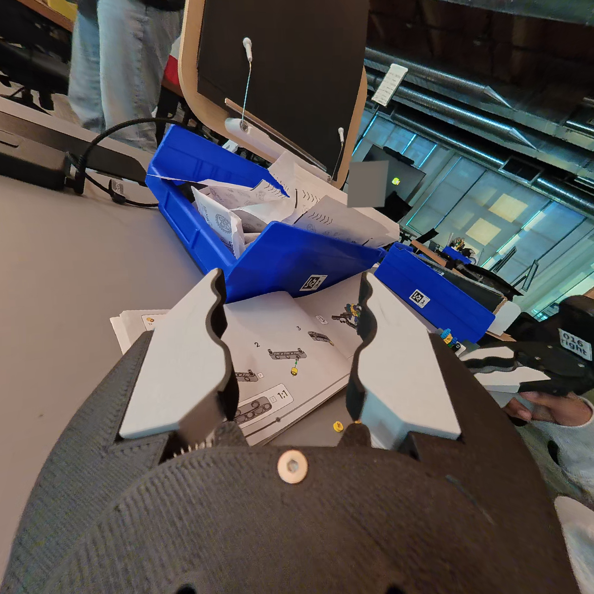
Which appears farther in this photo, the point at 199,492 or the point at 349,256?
the point at 349,256

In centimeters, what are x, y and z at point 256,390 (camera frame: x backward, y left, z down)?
(-18.9, 3.0, 7.1)

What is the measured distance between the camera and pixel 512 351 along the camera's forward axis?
0.352 meters

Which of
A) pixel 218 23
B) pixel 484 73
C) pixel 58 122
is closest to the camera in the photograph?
pixel 218 23

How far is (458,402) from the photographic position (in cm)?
6.7

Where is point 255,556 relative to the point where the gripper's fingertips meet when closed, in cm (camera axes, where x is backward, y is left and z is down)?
(11.3, 0.7, 5.6)

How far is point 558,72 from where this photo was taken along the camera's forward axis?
3.133 meters

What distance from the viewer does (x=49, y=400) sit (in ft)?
0.409

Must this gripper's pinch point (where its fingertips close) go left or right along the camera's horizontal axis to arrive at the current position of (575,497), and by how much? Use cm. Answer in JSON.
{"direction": "right", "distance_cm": 33.6}

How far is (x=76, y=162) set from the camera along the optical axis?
26.3 centimetres

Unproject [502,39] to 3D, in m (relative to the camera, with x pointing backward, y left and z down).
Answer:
(-3.144, -2.590, -3.245)

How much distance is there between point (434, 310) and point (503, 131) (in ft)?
18.333

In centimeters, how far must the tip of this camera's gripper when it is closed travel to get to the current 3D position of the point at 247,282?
10.6

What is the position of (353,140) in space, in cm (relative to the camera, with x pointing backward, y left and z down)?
(-49.7, -11.2, -31.3)

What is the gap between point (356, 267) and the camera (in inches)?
15.35

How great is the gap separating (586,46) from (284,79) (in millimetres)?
4504

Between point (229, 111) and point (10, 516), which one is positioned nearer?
point (10, 516)

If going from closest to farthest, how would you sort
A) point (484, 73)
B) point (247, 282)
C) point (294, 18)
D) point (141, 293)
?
1. point (141, 293)
2. point (247, 282)
3. point (294, 18)
4. point (484, 73)

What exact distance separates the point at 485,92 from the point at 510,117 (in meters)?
0.534

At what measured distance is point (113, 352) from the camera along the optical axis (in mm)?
159

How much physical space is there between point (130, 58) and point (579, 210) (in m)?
7.157

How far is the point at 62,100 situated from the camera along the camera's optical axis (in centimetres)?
233.4

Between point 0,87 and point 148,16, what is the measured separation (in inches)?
76.80

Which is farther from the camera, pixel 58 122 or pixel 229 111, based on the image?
pixel 58 122

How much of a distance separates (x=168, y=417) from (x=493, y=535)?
0.069m

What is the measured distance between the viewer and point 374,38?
15.249ft

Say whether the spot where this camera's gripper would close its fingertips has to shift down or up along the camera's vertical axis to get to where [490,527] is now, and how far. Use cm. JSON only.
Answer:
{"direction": "down", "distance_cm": 5.4}
